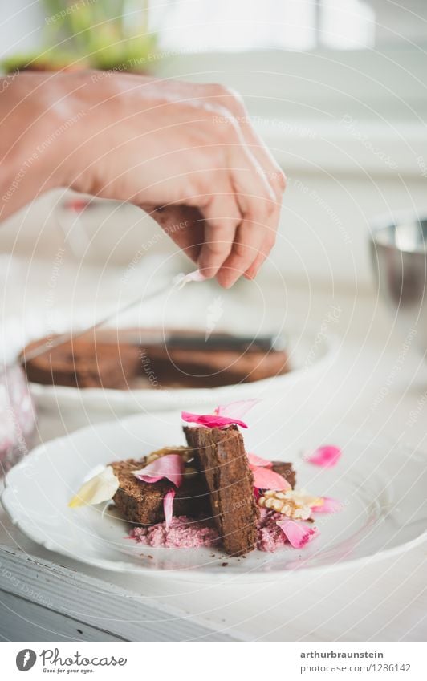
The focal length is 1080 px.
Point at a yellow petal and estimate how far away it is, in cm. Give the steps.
Position in the image: (96, 489)
Opposite edges: (70, 507), (115, 476)
Apparent size = √((115 - 70)² + (507 - 476)²) = 55 px
Real size ≈ 3.6 cm
Depth = focal length · real size / apparent size = 1080 · 3.6 / 55 = 70.7 cm
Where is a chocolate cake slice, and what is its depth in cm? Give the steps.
Position in the image: (227, 484)
Opposite edges: (211, 428), (246, 552)
Apparent size = √((246 - 211)² + (552 - 428)²) = 129 px
Real size ≈ 7.8 cm
Depth = focal length · real size / apparent size = 1080 · 7.8 / 129 = 65.3 cm
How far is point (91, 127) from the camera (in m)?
0.713
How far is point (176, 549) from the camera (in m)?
0.668
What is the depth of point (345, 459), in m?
0.777
